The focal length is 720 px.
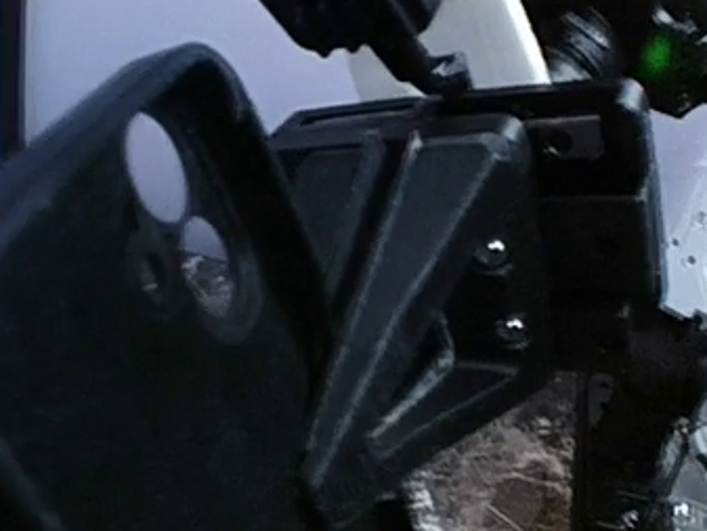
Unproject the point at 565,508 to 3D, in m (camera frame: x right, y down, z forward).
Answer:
(0.163, 0.179, 0.506)

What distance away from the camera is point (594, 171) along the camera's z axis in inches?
6.24

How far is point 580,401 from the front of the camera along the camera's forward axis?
0.630 meters

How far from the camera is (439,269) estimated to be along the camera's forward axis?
0.137 meters

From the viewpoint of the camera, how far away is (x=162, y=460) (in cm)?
8.1

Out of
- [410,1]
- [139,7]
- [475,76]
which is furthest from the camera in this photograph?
[139,7]

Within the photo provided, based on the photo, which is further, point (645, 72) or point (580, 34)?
point (645, 72)

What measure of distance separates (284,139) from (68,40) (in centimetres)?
73.7

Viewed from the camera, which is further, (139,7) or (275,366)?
(139,7)

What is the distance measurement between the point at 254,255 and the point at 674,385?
454mm

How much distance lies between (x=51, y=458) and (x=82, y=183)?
0.093 ft

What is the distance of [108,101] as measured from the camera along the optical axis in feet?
0.259

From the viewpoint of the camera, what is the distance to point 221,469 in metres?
0.095

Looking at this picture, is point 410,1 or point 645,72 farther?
point 645,72

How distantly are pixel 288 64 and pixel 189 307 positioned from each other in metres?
0.684

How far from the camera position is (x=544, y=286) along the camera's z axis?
0.167 metres

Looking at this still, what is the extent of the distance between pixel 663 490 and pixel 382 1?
0.511 metres

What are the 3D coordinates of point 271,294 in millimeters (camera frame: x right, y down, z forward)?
(-13, 5, 117)

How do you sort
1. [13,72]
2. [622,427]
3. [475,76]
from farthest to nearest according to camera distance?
1. [13,72]
2. [622,427]
3. [475,76]

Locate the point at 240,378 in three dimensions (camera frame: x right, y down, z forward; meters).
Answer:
(-0.016, 0.016, 0.103)

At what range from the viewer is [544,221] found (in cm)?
16.4

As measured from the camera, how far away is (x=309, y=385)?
4.99 inches

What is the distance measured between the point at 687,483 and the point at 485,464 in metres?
0.176
